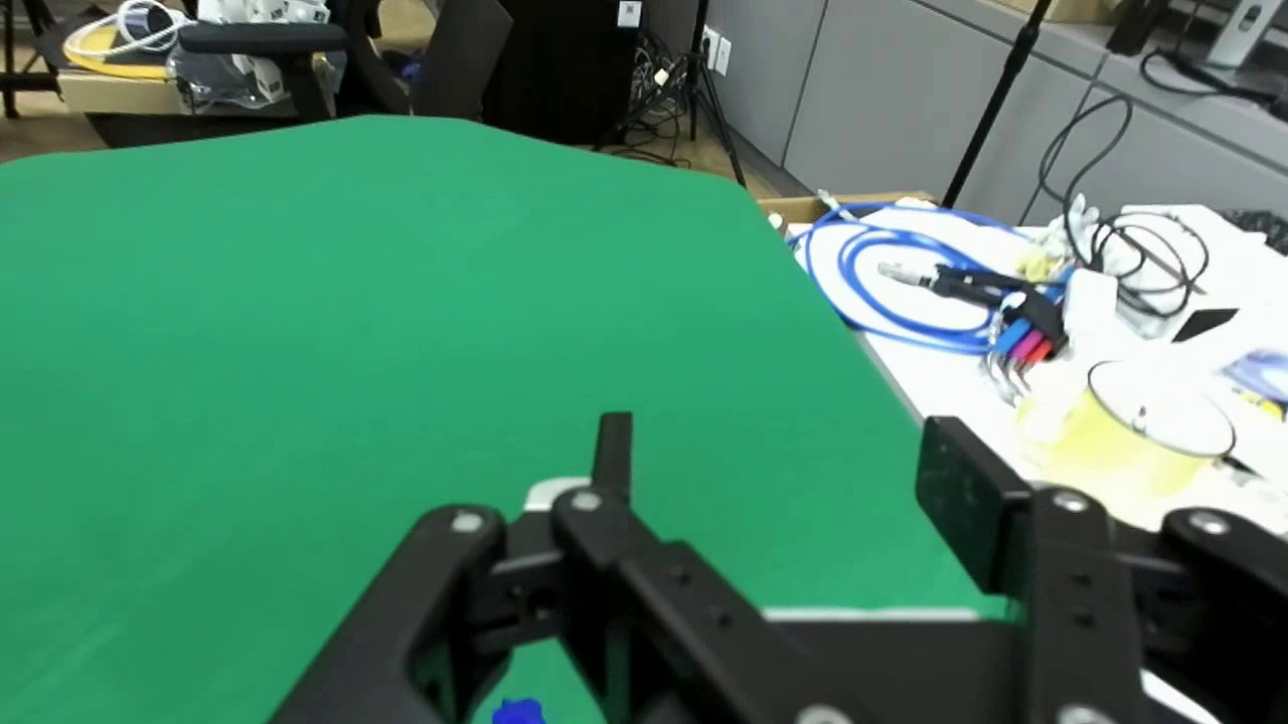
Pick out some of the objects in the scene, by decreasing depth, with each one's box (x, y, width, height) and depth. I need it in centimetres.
black tripod: [594, 0, 153, 187], 250.4 cm
black office chair: [90, 0, 422, 147], 223.6 cm
black tripod: [942, 0, 110, 208], 146.2 cm
cardboard box: [757, 192, 177, 32], 136.9 cm
black cable: [1139, 48, 139, 58], 136.7 cm
white cable: [63, 0, 131, 58], 136.2 cm
blue cable: [789, 203, 240, 153], 66.6 cm
white object: [1064, 268, 55, 80], 66.4 cm
yellow tape roll: [1042, 362, 193, 161], 47.2 cm

